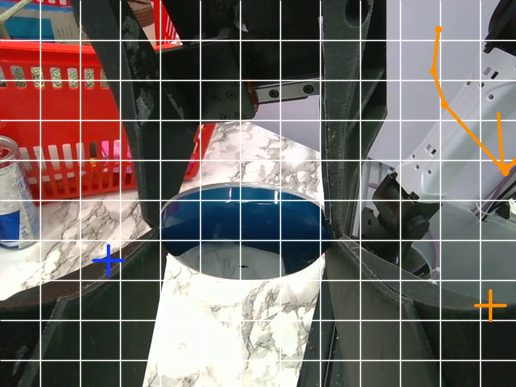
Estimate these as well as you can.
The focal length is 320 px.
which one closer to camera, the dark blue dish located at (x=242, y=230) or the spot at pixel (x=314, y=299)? the dark blue dish located at (x=242, y=230)
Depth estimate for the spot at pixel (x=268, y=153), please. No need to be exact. 70 centimetres
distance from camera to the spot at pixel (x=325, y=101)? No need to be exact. 12 centimetres
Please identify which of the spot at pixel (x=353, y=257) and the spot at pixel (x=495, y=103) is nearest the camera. the spot at pixel (x=353, y=257)
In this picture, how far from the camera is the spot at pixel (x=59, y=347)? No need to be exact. 7 centimetres
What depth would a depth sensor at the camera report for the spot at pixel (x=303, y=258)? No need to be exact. 13 centimetres
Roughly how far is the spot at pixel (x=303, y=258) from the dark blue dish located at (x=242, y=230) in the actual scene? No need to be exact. 3 centimetres
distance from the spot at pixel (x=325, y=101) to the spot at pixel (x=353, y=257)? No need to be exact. 6 centimetres
